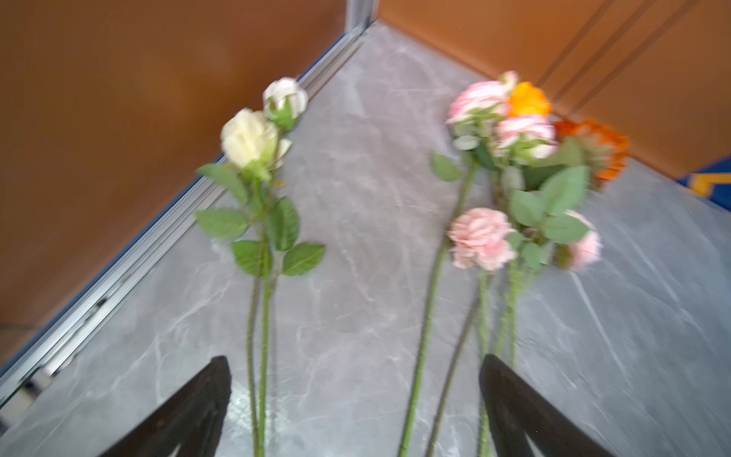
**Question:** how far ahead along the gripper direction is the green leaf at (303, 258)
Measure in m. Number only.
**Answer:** 0.169

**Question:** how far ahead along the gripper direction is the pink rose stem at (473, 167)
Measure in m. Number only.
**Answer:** 0.292

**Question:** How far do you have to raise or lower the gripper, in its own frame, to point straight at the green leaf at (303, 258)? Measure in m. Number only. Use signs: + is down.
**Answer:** +0.065

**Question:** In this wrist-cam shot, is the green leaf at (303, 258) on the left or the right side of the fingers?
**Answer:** left

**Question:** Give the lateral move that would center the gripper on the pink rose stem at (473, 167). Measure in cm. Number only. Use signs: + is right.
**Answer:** +16.9

